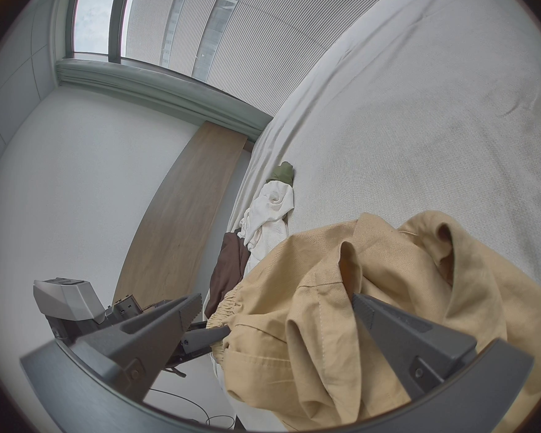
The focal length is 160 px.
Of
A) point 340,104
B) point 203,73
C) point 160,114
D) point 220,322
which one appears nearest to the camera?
point 220,322

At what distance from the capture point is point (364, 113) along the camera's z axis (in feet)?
0.705

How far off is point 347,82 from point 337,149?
20.9 cm

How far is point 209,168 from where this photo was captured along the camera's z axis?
1.026 metres

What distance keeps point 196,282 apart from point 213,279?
13.64 inches

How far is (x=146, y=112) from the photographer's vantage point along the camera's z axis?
1015 mm

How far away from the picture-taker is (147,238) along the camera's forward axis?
73.2cm

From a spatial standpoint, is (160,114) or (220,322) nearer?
(220,322)

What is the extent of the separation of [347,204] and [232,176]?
41.26 inches

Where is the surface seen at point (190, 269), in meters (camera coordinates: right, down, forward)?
(-0.425, 0.277, 0.777)

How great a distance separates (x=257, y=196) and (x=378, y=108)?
1.518ft

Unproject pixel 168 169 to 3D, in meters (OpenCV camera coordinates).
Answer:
(-0.697, -0.314, 0.961)

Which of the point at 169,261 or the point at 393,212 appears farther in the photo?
the point at 169,261

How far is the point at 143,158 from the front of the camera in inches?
35.52

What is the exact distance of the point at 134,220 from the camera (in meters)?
0.758

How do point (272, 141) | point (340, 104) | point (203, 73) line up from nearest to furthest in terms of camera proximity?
1. point (340, 104)
2. point (272, 141)
3. point (203, 73)

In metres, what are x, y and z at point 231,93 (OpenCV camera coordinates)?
(-0.306, -0.948, 1.041)

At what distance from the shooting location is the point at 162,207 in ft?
2.698

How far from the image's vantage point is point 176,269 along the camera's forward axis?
2.453ft

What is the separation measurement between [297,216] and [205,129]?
1208mm

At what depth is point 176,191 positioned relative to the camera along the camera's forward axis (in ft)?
2.904

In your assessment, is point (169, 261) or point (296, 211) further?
point (169, 261)

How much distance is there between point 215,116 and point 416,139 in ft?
4.349
